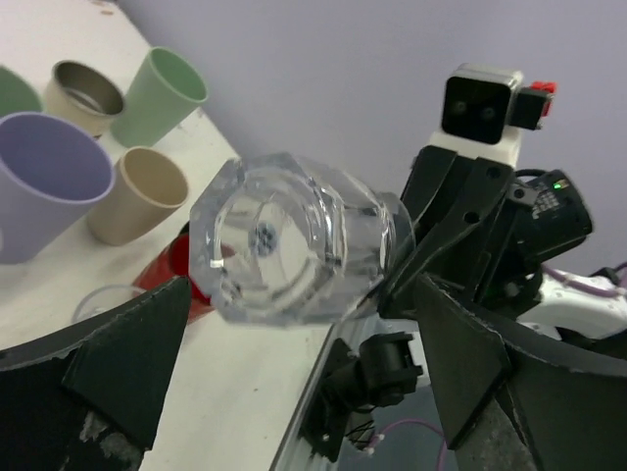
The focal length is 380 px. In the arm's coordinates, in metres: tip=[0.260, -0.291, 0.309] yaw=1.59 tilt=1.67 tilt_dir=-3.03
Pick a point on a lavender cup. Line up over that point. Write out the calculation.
Lavender cup: pixel (57, 172)
Going straight down, the gripper lands at: (298, 301)
Error right in the image ≈ -0.116 m
Error up in the image ≈ 0.204 m
Image right, in the arm's axes = (cos(yaw), sin(yaw)) = (cos(1.59), sin(1.59)) = (-0.019, 1.000)
Image up, in the arm's axes = (-sin(yaw), cos(yaw)) = (-1.000, -0.019)
Move = error right * image right + error up * image up = -0.116 * (-0.019, 1.000) + 0.204 * (-1.000, -0.019) = (-0.202, -0.120) m
Target = tip + move = (0.260, -0.291) + (-0.202, -0.120) = (0.058, -0.411) m
Length of the move = sqrt((-0.202)^2 + (-0.120)^2) = 0.235 m
Lined up before moving (within 0.02 m)? 0.235 >= 0.02, so no
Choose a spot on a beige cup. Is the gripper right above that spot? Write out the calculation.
Beige cup: pixel (151, 188)
Going straight down, the gripper lands at: (298, 301)
Error right in the image ≈ -0.038 m
Error up in the image ≈ 0.285 m
Image right, in the arm's axes = (cos(yaw), sin(yaw)) = (cos(1.59), sin(1.59)) = (-0.019, 1.000)
Image up, in the arm's axes = (-sin(yaw), cos(yaw)) = (-1.000, -0.019)
Move = error right * image right + error up * image up = -0.038 * (-0.019, 1.000) + 0.285 * (-1.000, -0.019) = (-0.284, -0.043) m
Target = tip + move = (0.260, -0.291) + (-0.284, -0.043) = (-0.024, -0.334) m
Length of the move = sqrt((-0.284)^2 + (-0.043)^2) = 0.287 m
Lined up (within 0.02 m)? 0.287 >= 0.02, so no
